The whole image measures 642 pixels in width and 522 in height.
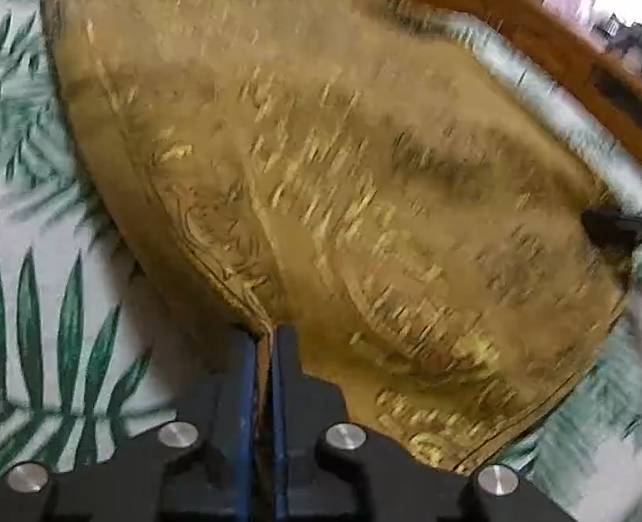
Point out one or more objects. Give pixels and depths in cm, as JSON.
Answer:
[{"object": "gold cloth", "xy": [337, 159], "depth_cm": 19.1}]

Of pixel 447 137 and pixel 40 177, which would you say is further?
pixel 447 137

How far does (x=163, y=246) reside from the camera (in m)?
0.145

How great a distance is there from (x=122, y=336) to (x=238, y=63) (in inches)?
5.05

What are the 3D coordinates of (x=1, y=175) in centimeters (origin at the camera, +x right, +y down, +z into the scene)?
(-12.5, -3.1, 16.1)

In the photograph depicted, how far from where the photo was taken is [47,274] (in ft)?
0.471

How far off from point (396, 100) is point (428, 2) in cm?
169.2

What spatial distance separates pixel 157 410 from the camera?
13.1 centimetres

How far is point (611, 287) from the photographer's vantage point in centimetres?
23.0

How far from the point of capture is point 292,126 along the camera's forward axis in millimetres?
188

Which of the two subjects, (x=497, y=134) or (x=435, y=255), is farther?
(x=497, y=134)

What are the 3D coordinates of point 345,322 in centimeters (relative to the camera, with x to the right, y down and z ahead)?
(0.8, 1.9, 14.7)

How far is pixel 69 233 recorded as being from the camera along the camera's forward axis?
15.7 cm

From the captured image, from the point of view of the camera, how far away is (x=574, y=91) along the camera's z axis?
4.079 feet

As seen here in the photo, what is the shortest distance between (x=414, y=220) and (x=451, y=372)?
6.6 centimetres

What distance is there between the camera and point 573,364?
0.598 feet

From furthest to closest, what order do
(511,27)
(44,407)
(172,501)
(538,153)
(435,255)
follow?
(511,27) → (538,153) → (435,255) → (44,407) → (172,501)

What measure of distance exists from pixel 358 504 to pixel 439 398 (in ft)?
0.279
